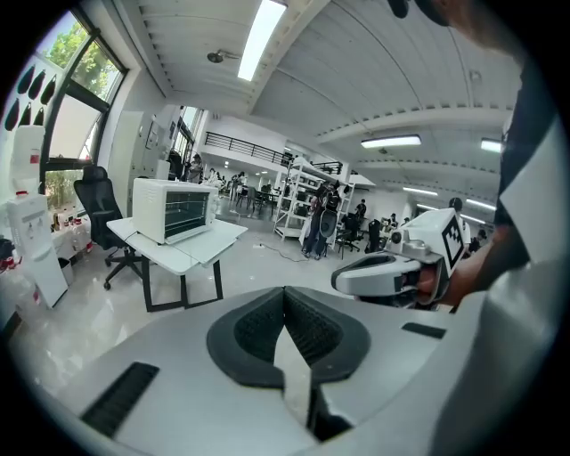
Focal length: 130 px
Query: Report the depth difference of point (354, 160) with respect to point (305, 232). (in feet) No need to be exact.
Result: I'd say 4 ft.
Query: the oven at (173, 210) vs point (305, 209), which is further away
Result: Point (305, 209) is deeper.
Query: How far does the camera sit from point (183, 146) (feet)? No need to be exact.
Result: 14 ft, roughly.
